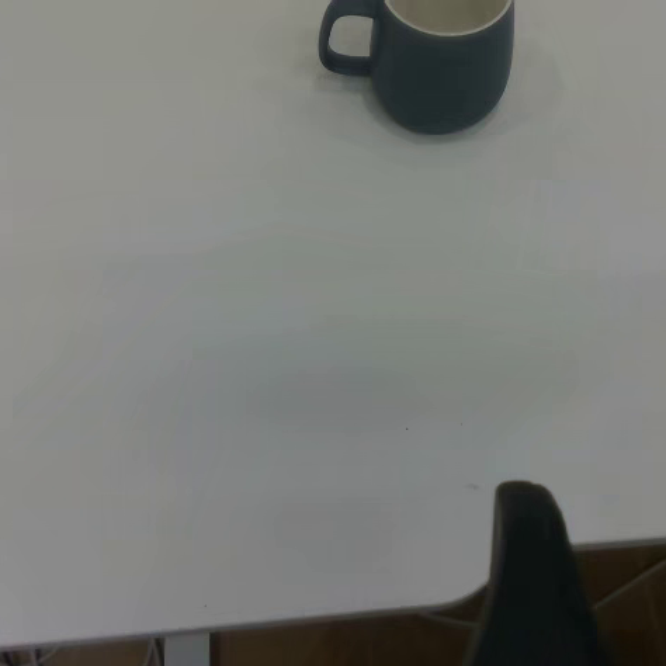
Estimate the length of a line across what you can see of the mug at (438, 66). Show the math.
Actual span ≈ 12.5 cm
Edge pixels: (325, 66), (509, 66)
Span in the image = 509 - 325 = 184 px
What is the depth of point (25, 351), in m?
0.51
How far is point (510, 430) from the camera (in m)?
0.49
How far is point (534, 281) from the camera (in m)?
0.54
